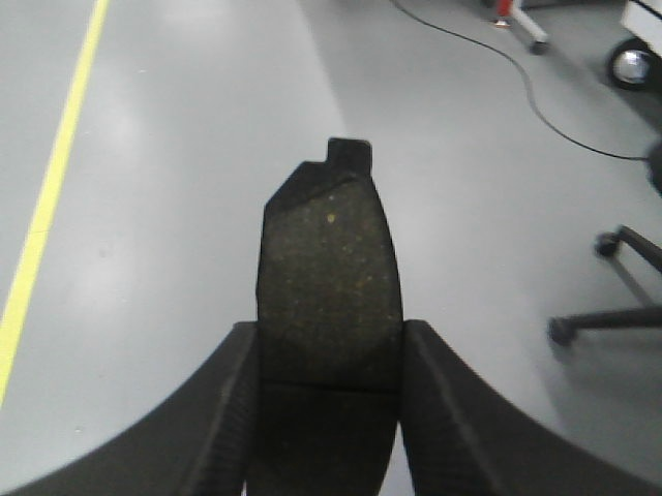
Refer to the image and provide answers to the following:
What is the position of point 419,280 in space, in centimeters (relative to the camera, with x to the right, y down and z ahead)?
(24.3, 13.3, 139.0)

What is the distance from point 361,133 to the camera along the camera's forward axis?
1805mm

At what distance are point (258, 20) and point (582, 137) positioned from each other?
156.9cm

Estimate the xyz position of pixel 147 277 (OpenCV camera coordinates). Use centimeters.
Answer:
(-49.6, 12.5, 139.6)

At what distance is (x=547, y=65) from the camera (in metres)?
2.161

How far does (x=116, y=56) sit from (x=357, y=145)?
95.30 inches

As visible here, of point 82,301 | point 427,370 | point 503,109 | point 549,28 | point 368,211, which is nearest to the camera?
point 427,370

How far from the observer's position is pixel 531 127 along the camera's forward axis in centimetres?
186.4

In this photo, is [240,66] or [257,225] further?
[240,66]

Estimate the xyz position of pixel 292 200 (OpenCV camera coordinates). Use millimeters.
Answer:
(-9, -7, 122)

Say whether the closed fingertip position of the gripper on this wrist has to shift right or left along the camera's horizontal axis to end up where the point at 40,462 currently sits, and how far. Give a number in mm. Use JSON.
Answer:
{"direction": "left", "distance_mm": 557}

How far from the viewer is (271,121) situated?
190.1 cm

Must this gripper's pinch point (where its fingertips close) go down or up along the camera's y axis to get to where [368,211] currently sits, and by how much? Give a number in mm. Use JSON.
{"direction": "up", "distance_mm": 35}

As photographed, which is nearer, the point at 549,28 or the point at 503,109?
the point at 503,109

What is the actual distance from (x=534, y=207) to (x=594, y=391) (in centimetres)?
60.2

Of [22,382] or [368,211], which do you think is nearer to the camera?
[368,211]

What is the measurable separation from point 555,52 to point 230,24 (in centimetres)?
148.6

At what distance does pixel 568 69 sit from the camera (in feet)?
6.996

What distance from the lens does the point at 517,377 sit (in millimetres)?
1194

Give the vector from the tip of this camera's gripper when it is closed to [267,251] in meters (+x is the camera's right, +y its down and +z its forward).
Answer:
(-0.015, -0.025, 0.001)

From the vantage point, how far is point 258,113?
1.939 meters

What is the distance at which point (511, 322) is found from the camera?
4.256 ft

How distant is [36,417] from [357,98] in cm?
149.0

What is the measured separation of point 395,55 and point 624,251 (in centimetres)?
126.4

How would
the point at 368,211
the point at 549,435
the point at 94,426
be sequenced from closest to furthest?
the point at 549,435
the point at 368,211
the point at 94,426

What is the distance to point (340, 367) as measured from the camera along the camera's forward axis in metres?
0.117

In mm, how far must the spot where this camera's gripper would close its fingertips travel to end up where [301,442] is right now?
23
